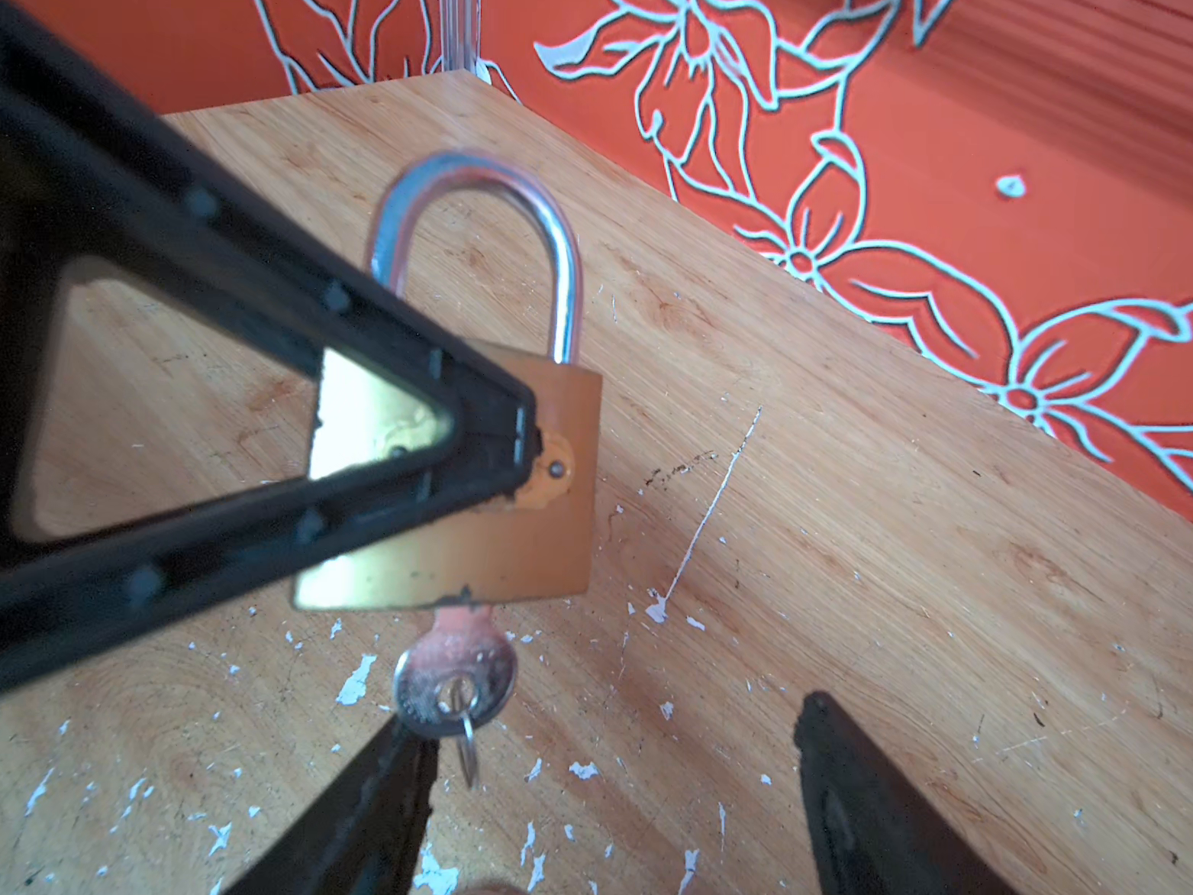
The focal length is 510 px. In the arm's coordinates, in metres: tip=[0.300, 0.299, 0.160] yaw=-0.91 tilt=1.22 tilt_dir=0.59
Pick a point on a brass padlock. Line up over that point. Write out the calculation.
Brass padlock: at (507, 539)
Spot straight below the gripper: (540, 835)
Offset right in the picture: about -0.022 m
Offset up in the picture: about 0.017 m
Picture right, in the arm's axes = (cos(yaw), sin(yaw)) = (cos(-0.91), sin(-0.91)) = (0.614, -0.790)
Picture up, in the arm's axes = (-sin(yaw), cos(yaw)) = (0.790, 0.614)
Move = offset right * picture right + offset up * picture up = -0.022 * (0.614, -0.790) + 0.017 * (0.790, 0.614) = (0.000, 0.028) m
New position = tip + move = (0.300, 0.299) + (0.000, 0.028) = (0.300, 0.327) m
Distance to move = sqrt(0.000^2 + 0.028^2) = 0.028 m
Lined up before moving (within 0.02 m)? 0.028 >= 0.02, so no
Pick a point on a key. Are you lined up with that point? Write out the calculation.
Key: at (453, 680)
Spot straight below the gripper: (540, 835)
Offset right in the picture: about -0.028 m
Offset up in the picture: about 0.001 m
Picture right, in the arm's axes = (cos(yaw), sin(yaw)) = (cos(-0.91), sin(-0.91)) = (0.614, -0.790)
Picture up, in the arm's axes = (-sin(yaw), cos(yaw)) = (0.790, 0.614)
Move = offset right * picture right + offset up * picture up = -0.028 * (0.614, -0.790) + 0.001 * (0.790, 0.614) = (-0.016, 0.023) m
New position = tip + move = (0.300, 0.299) + (-0.016, 0.023) = (0.284, 0.322) m
Distance to move = sqrt((-0.016)^2 + 0.023^2) = 0.028 m
Lined up (within 0.02 m)? 0.028 >= 0.02, so no
